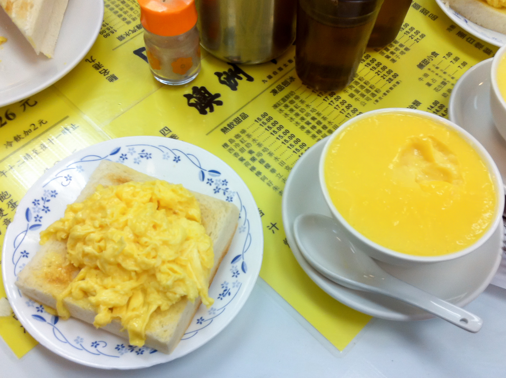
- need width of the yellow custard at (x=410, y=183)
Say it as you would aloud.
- one hundred eight millimetres
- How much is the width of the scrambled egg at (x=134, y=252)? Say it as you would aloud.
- one hundred one millimetres
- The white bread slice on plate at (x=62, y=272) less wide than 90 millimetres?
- no
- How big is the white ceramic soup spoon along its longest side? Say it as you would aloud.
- one hundred forty millimetres
